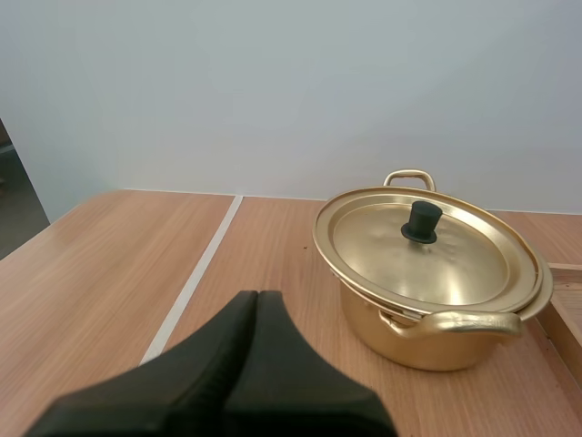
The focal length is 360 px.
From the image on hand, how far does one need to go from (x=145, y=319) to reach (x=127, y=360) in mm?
43

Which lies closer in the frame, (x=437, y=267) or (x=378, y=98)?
(x=437, y=267)

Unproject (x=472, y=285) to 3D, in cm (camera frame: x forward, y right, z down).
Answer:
(23.8, 11.8, 4.6)

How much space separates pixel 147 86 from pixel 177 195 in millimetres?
150

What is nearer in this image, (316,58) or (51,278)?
(51,278)

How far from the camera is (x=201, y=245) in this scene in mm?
403

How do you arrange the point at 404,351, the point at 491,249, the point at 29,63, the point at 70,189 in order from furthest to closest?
the point at 70,189 → the point at 29,63 → the point at 491,249 → the point at 404,351

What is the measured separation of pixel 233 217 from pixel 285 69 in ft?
0.630

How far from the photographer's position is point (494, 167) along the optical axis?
44.8cm

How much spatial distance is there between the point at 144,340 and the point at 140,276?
0.287ft

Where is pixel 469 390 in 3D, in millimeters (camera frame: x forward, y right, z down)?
(248, 122, 122)

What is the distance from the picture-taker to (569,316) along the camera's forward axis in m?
0.275

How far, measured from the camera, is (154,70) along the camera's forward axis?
0.433 metres

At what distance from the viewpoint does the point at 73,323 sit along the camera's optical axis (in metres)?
0.298

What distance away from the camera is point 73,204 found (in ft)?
1.830

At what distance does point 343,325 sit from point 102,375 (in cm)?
18.8

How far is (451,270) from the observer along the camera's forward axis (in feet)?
0.809

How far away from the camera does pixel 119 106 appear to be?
1.517ft

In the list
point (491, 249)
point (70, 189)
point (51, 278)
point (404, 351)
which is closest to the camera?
point (404, 351)

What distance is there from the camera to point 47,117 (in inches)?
18.96

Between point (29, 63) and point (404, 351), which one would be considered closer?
point (404, 351)

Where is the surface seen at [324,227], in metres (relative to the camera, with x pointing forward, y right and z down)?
(0.284, 0.021, 0.008)

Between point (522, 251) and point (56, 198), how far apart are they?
2.058ft
